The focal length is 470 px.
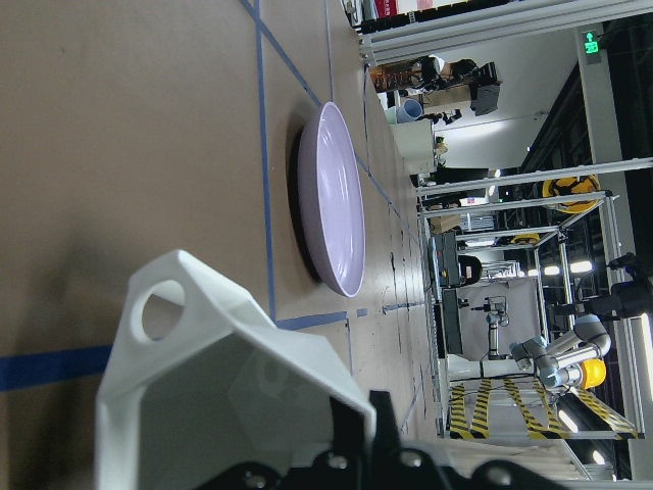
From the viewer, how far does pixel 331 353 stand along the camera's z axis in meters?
0.20

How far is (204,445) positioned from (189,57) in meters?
0.20

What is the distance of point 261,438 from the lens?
194 mm

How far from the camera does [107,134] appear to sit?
19.4 centimetres

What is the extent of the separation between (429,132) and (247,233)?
4.585ft

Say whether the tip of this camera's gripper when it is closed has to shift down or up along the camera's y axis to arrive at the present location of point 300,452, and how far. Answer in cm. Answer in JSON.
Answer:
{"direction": "down", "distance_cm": 2.6}

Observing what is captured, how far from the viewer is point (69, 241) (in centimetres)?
16.9

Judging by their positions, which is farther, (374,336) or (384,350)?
(384,350)

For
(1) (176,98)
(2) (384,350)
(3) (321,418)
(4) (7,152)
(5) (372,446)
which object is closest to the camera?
(5) (372,446)

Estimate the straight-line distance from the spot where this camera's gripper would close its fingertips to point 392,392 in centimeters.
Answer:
72.8

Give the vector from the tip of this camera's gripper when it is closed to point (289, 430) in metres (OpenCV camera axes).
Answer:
(-0.029, 0.018, 0.033)

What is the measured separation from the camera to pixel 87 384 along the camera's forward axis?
171mm

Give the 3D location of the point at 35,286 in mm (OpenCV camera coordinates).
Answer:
(-96, 14, 153)

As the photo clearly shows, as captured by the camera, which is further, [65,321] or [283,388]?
[283,388]

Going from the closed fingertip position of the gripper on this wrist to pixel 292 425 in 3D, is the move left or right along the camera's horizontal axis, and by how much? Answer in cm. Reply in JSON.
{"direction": "left", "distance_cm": 2.8}

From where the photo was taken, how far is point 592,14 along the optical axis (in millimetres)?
760

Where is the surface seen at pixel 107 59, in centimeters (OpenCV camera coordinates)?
(-9.4, -7.8, 19.8)

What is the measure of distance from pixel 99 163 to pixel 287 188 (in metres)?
0.22

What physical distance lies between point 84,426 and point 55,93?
12.0 cm

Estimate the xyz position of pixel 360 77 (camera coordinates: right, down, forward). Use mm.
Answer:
(54, -301, 850)

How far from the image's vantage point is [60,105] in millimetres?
171

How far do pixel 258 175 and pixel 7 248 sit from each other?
212mm

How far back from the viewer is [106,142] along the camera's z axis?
0.19 metres

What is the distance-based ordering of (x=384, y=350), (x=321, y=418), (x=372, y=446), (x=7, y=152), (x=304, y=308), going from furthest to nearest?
(x=384, y=350), (x=304, y=308), (x=321, y=418), (x=7, y=152), (x=372, y=446)

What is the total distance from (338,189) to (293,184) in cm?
14.3

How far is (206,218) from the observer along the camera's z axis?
0.873ft

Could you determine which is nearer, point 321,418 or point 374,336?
point 321,418
